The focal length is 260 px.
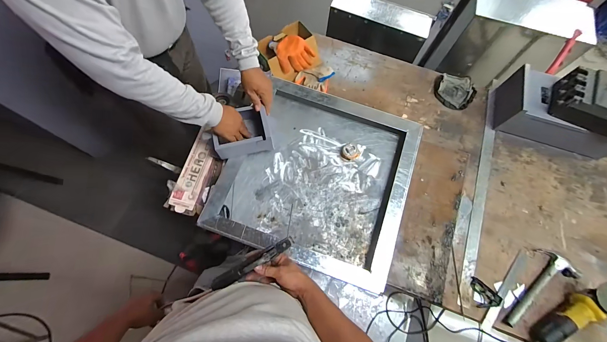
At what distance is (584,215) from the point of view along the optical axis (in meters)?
0.949

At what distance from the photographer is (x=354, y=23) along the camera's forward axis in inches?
53.72

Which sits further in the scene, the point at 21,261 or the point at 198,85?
the point at 21,261

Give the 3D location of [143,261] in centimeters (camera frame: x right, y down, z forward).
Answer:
(-135.1, 76.3, 221.5)

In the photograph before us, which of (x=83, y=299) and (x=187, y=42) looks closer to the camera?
(x=187, y=42)

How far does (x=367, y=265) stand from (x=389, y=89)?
0.716m

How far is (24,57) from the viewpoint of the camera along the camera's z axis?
1606mm

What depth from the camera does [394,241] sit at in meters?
0.826

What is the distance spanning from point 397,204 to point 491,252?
1.275 feet

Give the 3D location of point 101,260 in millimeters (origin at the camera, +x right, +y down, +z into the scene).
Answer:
(-1557, 689, 2015)

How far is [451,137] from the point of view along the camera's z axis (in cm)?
102.8

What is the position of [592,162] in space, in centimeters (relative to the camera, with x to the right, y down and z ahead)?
(116.4, -3.4, 105.3)

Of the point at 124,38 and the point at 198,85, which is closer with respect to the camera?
the point at 124,38

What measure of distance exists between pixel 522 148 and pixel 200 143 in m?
1.238

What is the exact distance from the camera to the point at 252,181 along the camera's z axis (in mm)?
937

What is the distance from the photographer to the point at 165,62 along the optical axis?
817 millimetres

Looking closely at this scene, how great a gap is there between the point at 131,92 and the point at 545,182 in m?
1.376

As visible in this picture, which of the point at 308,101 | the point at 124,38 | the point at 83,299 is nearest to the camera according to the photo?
the point at 124,38

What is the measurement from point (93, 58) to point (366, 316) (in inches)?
60.66

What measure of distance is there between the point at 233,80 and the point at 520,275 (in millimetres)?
1243

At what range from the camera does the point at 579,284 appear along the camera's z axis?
86.4cm

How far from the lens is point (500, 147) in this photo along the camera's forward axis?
1016mm

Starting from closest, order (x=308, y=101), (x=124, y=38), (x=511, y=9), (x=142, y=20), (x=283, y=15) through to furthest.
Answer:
1. (x=124, y=38)
2. (x=142, y=20)
3. (x=308, y=101)
4. (x=511, y=9)
5. (x=283, y=15)
